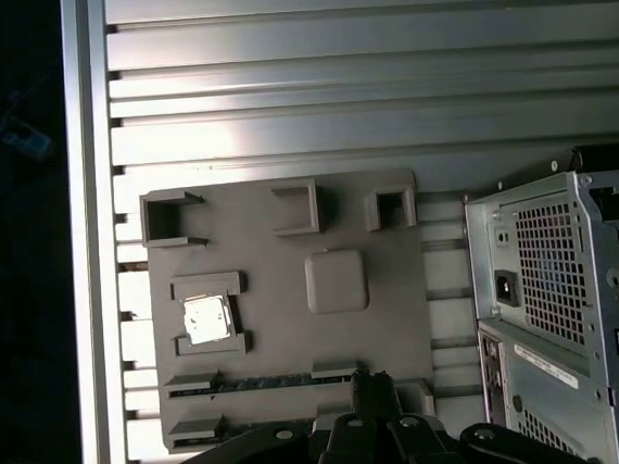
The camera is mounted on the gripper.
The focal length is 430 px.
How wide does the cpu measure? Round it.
4 cm.
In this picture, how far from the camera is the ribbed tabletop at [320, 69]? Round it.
36 cm.
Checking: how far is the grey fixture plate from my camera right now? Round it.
34 cm.
